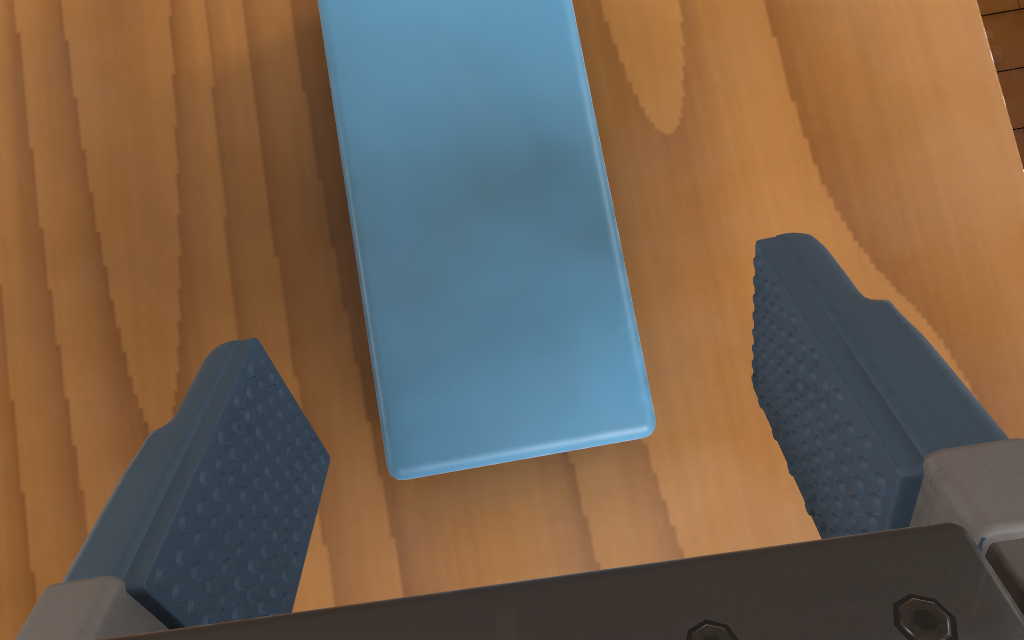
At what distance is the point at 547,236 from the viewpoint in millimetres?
166

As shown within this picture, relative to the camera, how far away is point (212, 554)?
0.099 m

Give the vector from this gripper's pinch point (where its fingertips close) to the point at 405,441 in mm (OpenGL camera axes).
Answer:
(-28, -22, -30)

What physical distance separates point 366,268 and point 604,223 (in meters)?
0.063

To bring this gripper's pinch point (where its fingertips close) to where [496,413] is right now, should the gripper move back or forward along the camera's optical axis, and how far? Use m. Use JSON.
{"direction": "forward", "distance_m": 0.030}

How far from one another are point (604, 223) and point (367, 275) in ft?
0.207

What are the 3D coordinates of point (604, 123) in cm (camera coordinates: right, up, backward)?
(2.9, 6.2, -20.1)

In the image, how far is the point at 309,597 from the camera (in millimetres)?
186

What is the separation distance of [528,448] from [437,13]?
0.119m

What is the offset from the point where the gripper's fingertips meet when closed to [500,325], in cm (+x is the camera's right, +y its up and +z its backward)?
(-0.4, 0.7, -3.3)

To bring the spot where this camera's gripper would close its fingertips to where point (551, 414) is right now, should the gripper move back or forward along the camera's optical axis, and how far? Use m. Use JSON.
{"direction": "forward", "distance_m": 0.030}

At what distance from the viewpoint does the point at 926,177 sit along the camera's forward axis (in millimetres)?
196

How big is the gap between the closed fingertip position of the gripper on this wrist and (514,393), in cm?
3.2

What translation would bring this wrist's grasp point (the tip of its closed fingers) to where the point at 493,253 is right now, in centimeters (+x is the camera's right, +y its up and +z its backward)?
(-0.6, 2.6, -3.5)

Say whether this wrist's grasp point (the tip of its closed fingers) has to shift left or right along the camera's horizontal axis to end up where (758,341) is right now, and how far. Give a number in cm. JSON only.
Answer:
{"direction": "right", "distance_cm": 4.7}

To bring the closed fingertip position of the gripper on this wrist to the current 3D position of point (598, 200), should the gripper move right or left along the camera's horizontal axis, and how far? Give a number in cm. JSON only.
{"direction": "right", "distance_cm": 2.2}

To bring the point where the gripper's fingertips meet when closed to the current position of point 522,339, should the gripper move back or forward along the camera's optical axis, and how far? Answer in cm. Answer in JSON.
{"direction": "forward", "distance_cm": 3.2}

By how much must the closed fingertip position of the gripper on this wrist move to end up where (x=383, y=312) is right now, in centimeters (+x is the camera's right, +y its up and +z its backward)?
(-3.4, 1.1, -3.4)

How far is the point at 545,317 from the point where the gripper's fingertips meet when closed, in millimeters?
35

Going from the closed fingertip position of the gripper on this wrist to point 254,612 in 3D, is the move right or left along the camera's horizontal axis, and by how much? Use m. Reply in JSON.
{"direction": "left", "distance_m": 0.044}
